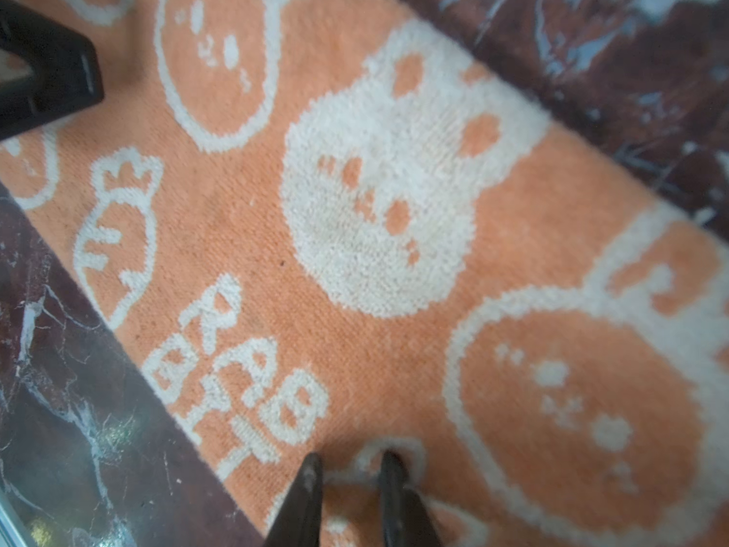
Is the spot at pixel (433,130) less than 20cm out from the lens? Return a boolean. true
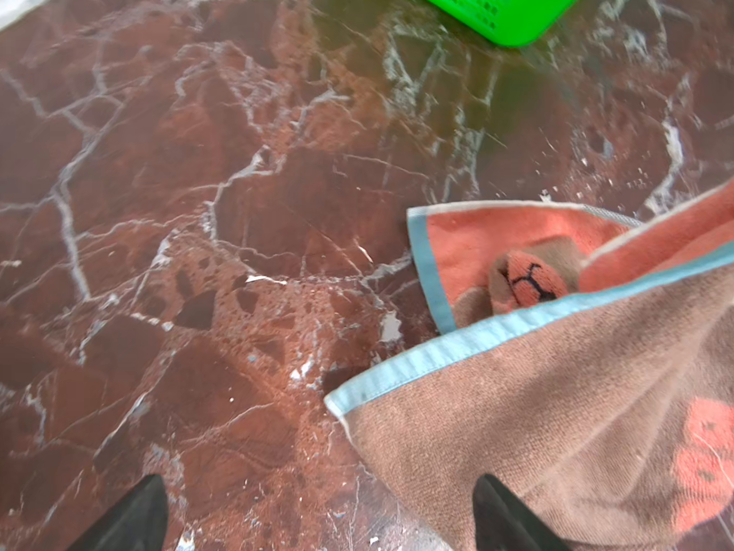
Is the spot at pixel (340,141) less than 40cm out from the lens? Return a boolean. true
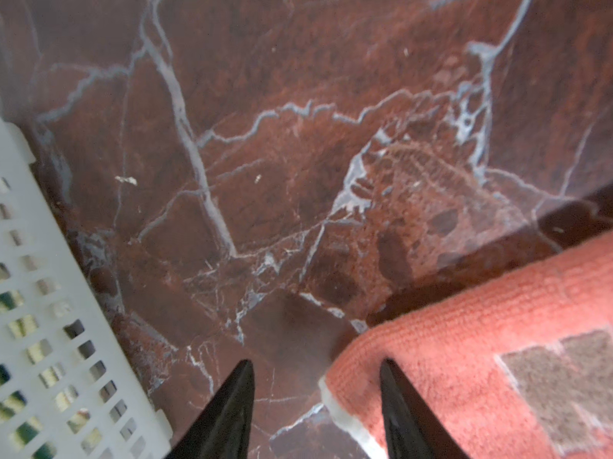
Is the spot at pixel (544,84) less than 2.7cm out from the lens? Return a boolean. false
